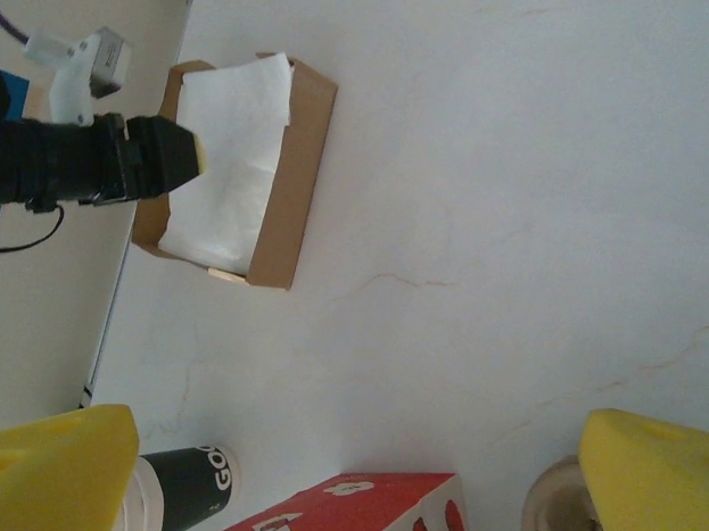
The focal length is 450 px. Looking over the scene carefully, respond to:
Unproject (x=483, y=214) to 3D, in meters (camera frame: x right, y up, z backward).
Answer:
(0.096, 0.038, -0.334)

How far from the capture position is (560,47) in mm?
314

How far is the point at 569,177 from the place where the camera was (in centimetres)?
30.2

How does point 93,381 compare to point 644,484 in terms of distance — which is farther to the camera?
point 93,381

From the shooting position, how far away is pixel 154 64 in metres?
0.660

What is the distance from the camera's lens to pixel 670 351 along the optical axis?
261mm

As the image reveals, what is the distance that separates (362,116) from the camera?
408mm

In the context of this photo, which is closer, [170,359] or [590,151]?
[590,151]

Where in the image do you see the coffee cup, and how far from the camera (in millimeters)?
(186, 487), 397 millimeters

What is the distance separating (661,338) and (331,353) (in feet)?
0.813

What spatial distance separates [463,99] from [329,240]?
166 millimetres

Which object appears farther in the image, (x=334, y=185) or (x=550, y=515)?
(x=334, y=185)

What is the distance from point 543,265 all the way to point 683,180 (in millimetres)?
93

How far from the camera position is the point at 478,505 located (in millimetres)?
315

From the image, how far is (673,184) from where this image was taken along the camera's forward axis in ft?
0.879

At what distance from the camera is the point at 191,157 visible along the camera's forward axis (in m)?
0.373

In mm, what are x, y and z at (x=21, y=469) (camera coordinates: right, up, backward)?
(-49, -30, -65)

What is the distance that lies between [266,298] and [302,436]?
13.8 centimetres
